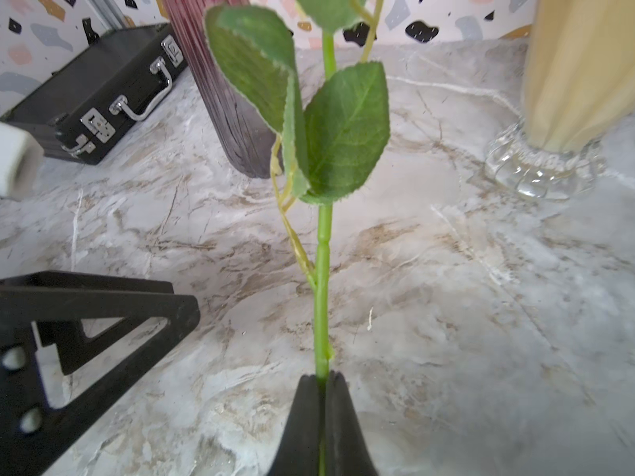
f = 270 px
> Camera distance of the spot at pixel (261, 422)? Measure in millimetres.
200 millimetres
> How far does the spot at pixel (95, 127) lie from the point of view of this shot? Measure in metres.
0.414 metres
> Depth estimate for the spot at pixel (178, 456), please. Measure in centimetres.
20.3 centimetres
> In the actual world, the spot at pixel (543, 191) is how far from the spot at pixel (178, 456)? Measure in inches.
14.0 inches
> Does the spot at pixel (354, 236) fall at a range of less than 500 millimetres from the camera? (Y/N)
Y
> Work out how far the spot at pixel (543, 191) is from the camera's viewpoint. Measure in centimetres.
22.7 centimetres
